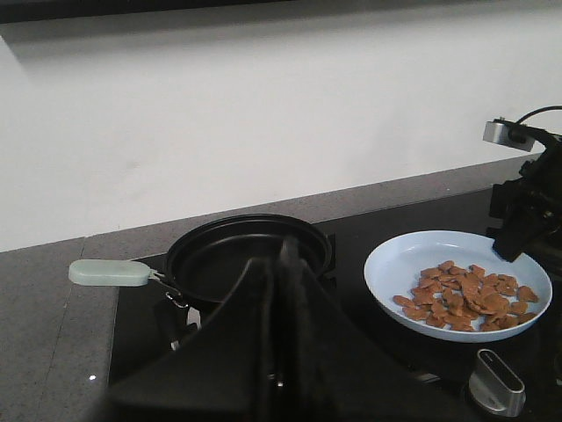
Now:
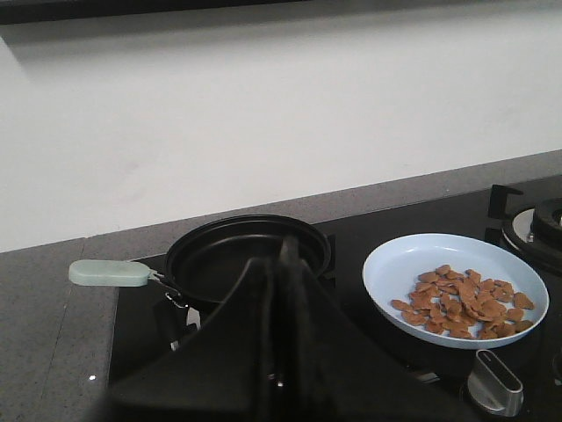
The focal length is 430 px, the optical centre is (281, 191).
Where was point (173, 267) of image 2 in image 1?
[173, 267]
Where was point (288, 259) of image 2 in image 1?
on the gripper
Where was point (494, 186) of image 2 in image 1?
[495, 186]
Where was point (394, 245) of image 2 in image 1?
[395, 243]
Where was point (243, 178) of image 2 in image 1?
[244, 177]
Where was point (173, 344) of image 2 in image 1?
[173, 344]
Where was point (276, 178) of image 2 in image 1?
[276, 178]
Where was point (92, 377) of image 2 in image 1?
[92, 377]
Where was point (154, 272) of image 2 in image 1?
[155, 272]
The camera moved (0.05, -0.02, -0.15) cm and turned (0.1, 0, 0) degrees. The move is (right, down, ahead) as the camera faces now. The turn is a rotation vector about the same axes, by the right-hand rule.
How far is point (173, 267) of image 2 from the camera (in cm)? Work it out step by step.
Same point in image 1: (173, 267)
Lens distortion: small
With the camera's turn undone = (173, 267) rotated by (-0.1, 0, 0) degrees = (173, 268)
Disparity in y = 268 − 267 = 1 px, too small to triangulate
Depth by eye ≈ 42.8 cm
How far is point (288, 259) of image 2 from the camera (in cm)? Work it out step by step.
Same point in image 1: it moves with the camera, so can't triangulate
Depth by eye ≈ 11.3 cm
